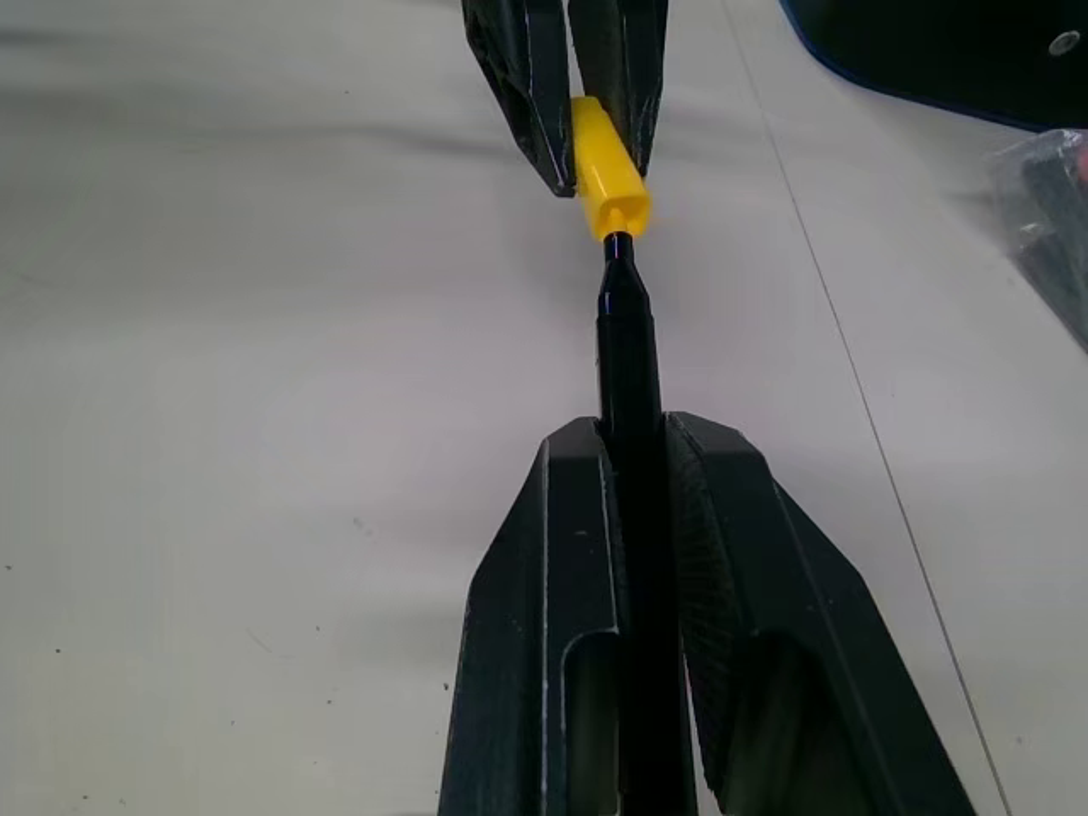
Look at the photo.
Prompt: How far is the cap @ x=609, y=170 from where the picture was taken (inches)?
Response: Somewhere near 4.8 in.

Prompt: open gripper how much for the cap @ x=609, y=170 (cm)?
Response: Close to 1.0 cm.

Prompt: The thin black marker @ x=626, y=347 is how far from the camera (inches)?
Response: Maybe 3.9 in.

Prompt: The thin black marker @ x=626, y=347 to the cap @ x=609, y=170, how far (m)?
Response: Roughly 0.042 m in a straight line.

